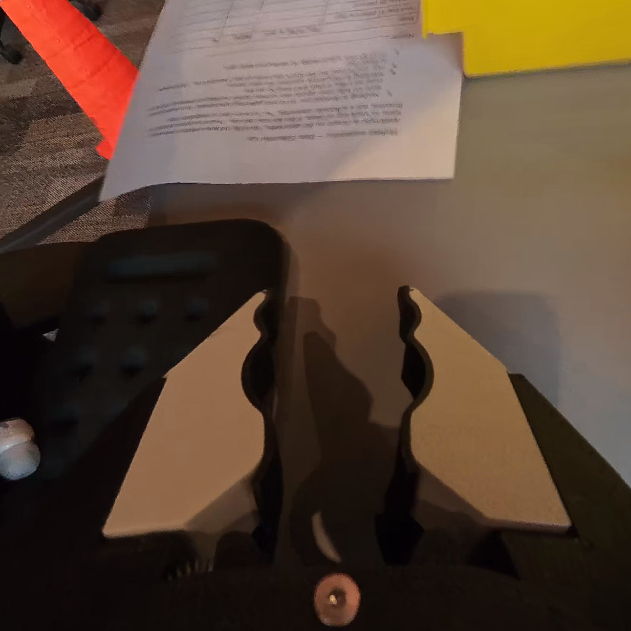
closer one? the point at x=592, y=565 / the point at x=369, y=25 The point at x=592, y=565
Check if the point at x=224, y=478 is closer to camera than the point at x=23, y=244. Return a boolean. True
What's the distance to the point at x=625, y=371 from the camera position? 12.7 cm
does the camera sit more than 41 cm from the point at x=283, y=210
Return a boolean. False
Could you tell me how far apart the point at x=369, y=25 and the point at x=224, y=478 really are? 25.6 cm
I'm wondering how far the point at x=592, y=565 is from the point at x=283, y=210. 17.5 cm
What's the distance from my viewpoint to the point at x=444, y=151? 18.2 cm
